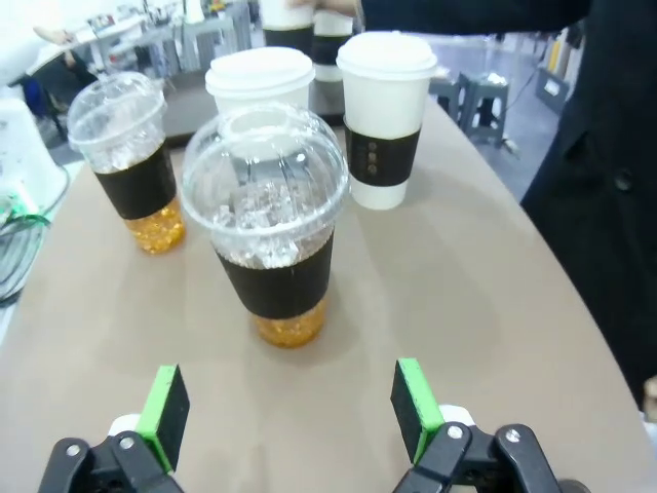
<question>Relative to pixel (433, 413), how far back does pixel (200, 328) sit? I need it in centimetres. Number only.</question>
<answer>19.2</answer>
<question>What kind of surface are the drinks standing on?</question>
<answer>A smooth tan tabletop</answer>
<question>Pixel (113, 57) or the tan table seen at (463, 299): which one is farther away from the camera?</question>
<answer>pixel (113, 57)</answer>
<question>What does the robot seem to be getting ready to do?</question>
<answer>Pick up or move a drink cup</answer>
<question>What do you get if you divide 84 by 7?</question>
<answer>Dividing 84 by 7 gives 12.</answer>
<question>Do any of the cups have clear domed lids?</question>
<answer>Yes, they do</answer>
